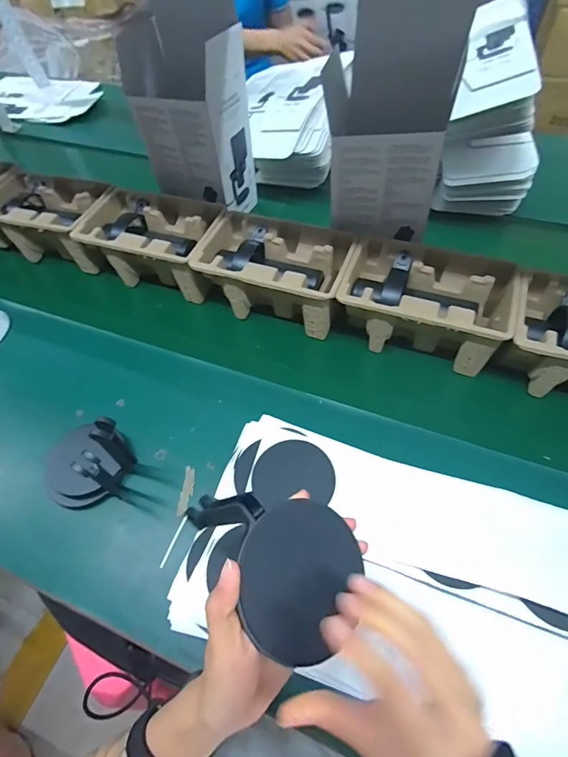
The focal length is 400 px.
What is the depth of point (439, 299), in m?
0.544
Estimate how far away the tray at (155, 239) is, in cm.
70.7
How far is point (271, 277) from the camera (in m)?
0.600
